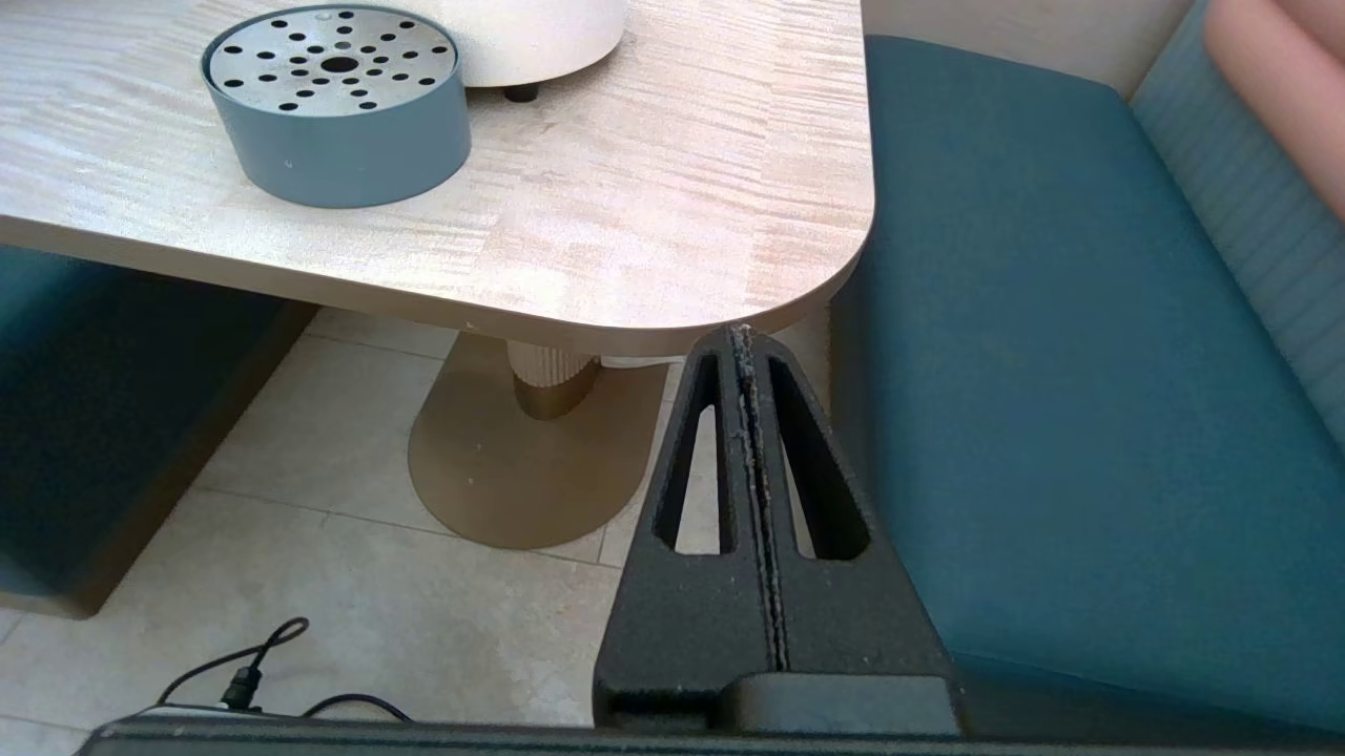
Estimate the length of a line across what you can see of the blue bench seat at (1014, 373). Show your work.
Actual span ≈ 55.5 cm
Edges: (845, 354), (1311, 408)
Span in pixels = √((1311 − 845)² + (408 − 354)²) = 469 px
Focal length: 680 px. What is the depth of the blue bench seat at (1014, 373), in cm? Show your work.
Distance = focal length × actual span / span in pixels = 680 × 55.5 / 469 = 80.5 cm
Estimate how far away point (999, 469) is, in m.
0.668
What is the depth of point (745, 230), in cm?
35.6
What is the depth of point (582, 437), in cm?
112.7
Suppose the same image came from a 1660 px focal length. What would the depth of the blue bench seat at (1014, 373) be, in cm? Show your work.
Distance = focal length × actual span / span in pixels = 1660 × 55.5 / 469 = 196.4 cm
